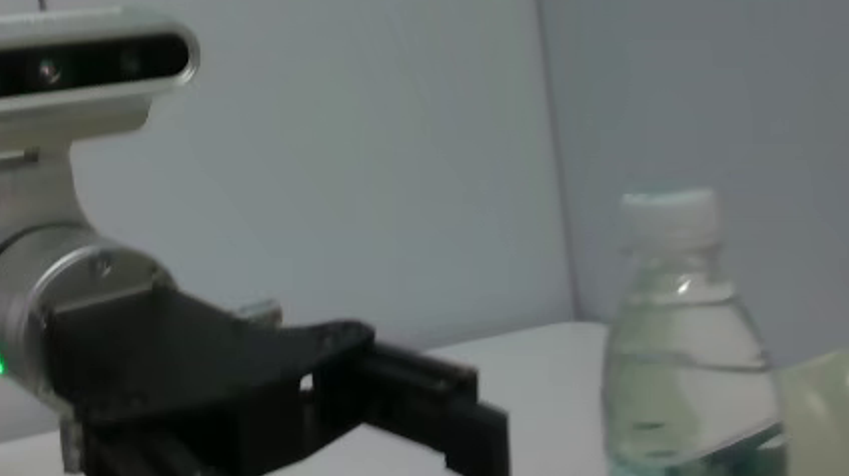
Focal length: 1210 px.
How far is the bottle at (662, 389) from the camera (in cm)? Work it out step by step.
Actual size ≈ 5.5 cm
Opposite edges: (603, 394), (773, 381)
Apparent size = √((773 - 603)² + (394 - 381)²) = 170 px
Depth = focal length · actual size / apparent size = 1210 · 5.5 / 170 = 39.1 cm
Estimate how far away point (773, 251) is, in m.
0.744
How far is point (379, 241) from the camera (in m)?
0.908
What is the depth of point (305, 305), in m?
0.892
